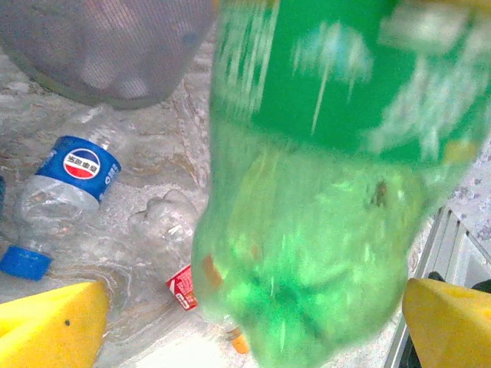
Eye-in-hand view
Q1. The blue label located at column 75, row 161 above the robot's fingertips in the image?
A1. yes

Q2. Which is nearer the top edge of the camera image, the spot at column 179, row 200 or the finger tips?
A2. the spot at column 179, row 200

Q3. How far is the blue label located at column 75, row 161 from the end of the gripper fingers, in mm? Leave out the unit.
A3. 213

